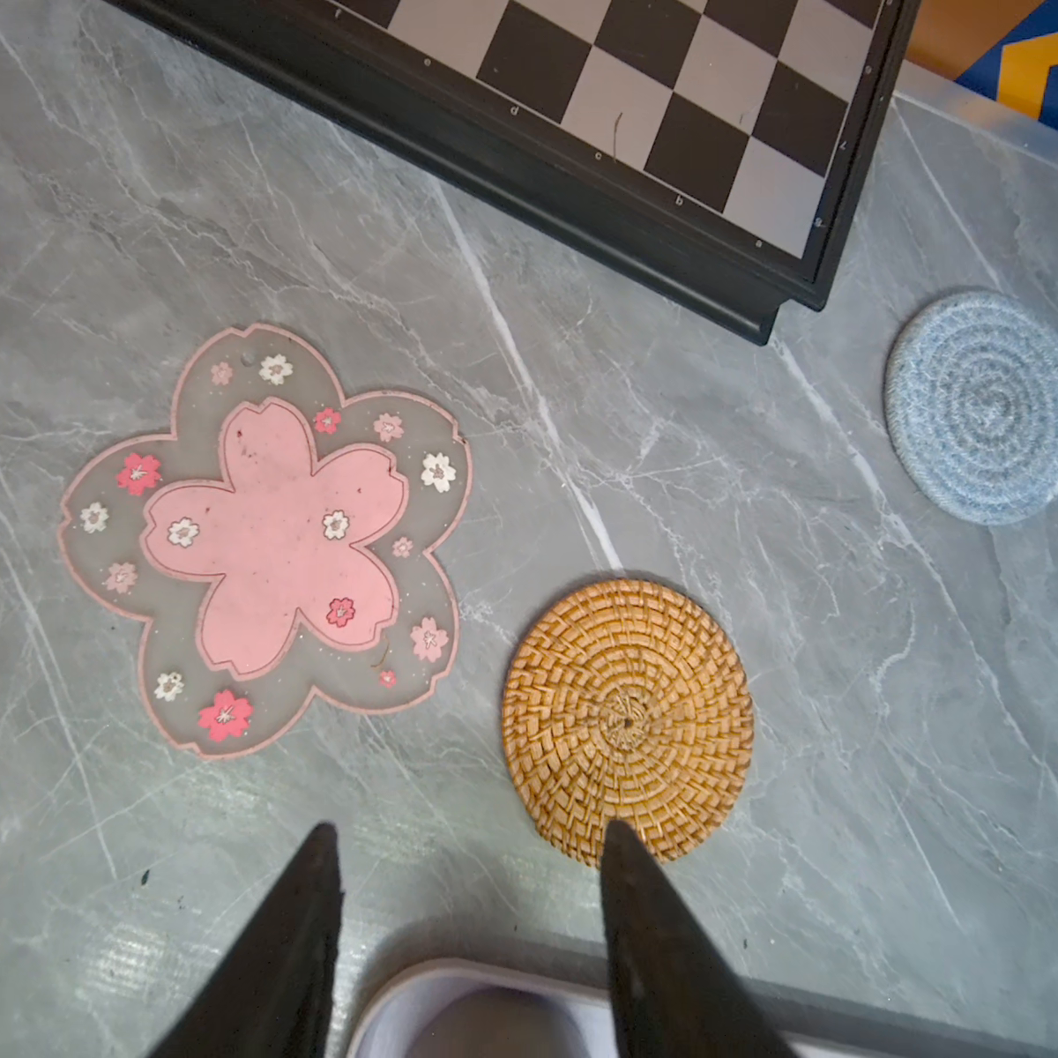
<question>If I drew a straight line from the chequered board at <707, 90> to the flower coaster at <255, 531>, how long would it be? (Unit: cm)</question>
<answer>24.3 cm</answer>
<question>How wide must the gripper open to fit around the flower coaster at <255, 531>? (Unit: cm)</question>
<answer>13.9 cm</answer>
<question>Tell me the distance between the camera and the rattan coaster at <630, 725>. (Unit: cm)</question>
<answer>24.3 cm</answer>
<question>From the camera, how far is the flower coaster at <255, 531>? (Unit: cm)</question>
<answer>23.1 cm</answer>
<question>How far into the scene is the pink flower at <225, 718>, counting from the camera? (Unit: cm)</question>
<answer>22.1 cm</answer>
